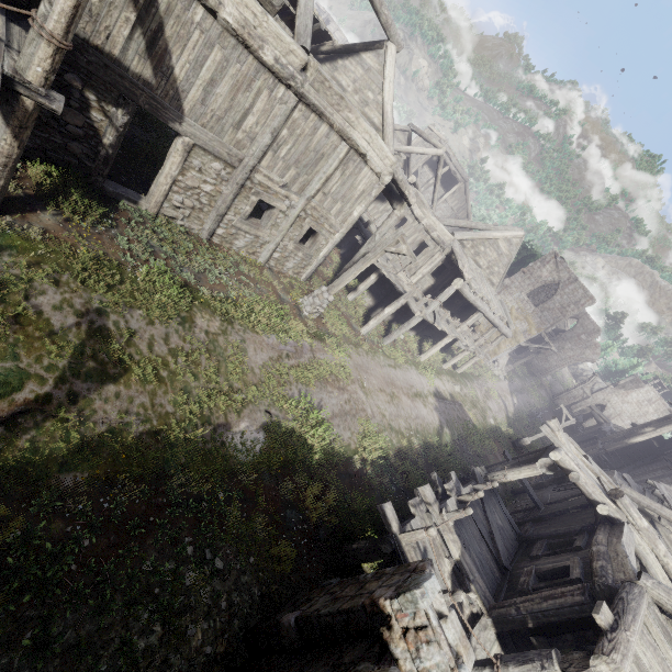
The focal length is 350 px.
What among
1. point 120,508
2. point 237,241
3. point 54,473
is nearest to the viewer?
point 54,473

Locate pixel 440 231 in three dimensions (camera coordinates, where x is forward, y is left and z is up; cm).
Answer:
(1901, -565, 564)

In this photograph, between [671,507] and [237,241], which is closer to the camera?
[237,241]

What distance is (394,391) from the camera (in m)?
16.2

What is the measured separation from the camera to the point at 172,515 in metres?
6.04

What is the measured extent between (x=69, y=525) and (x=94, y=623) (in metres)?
1.31

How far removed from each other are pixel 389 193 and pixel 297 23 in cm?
699

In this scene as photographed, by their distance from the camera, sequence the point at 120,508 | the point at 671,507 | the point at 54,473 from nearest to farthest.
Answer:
the point at 54,473, the point at 120,508, the point at 671,507

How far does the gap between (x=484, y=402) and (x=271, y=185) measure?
24.8 metres

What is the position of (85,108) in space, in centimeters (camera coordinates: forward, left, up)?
(769, 550, 499)

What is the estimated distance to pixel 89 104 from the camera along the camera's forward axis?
25.2 feet

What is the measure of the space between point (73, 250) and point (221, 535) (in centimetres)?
658

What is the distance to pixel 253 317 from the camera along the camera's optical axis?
10.7 metres

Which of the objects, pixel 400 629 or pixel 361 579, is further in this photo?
pixel 361 579

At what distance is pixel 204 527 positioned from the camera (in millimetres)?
6366

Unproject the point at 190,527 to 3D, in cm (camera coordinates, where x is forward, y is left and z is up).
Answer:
(618, 258, -339)

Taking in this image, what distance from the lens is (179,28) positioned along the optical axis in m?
7.38

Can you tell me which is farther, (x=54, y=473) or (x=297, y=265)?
(x=297, y=265)

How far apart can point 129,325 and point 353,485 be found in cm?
730

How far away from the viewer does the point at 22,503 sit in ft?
15.5

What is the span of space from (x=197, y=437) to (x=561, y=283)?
1408 inches

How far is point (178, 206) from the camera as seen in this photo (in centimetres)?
1032

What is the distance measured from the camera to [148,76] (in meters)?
7.73
